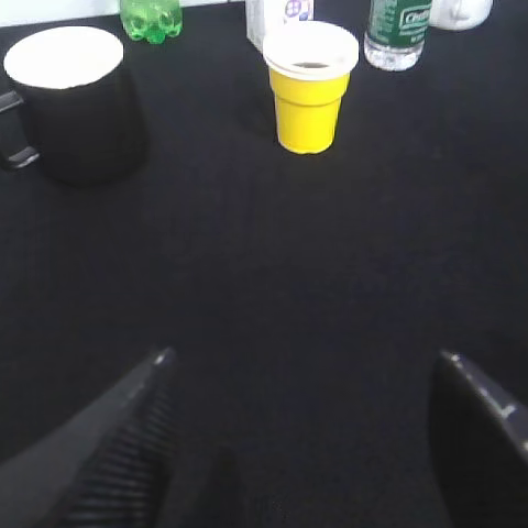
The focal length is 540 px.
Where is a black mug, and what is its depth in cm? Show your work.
Location: (70, 99)
Edges: (35, 33), (81, 186)
Apparent size = √((81 − 35)² + (186 − 33)²) = 160 px
Actual size ≈ 11.5 cm
Depth = focal length × actual size ÷ apparent size = 540 × 11.5 ÷ 160 = 38.8 cm
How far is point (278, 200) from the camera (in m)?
0.412
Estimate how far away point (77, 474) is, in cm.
6.9
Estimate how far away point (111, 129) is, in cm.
39.5
